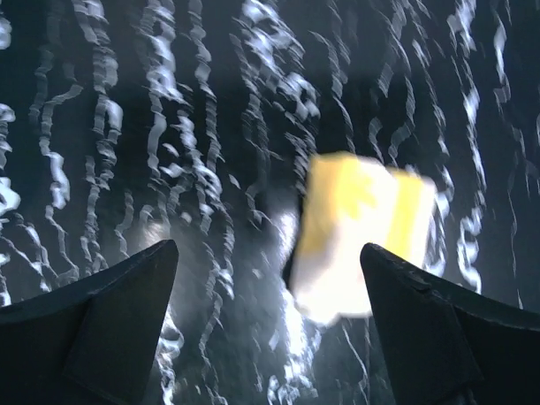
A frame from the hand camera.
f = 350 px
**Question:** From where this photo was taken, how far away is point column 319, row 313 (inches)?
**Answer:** 13.9 in

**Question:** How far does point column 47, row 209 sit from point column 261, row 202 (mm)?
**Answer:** 207 mm

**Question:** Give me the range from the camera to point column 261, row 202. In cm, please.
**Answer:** 34.9 cm

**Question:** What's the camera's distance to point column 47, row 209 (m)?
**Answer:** 0.332 m

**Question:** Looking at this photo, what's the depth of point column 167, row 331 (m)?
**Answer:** 0.343 m

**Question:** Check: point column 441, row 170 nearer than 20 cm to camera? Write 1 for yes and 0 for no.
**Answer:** 0

